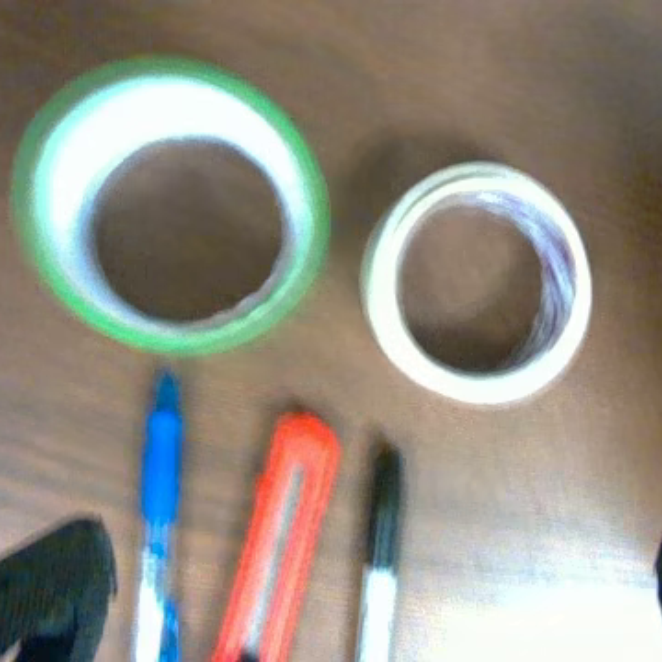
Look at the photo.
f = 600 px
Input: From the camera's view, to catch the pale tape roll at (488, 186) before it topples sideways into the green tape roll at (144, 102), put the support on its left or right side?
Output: left
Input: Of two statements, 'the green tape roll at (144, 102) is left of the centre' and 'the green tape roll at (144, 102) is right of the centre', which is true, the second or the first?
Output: the first
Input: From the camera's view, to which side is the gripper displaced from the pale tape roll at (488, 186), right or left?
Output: left
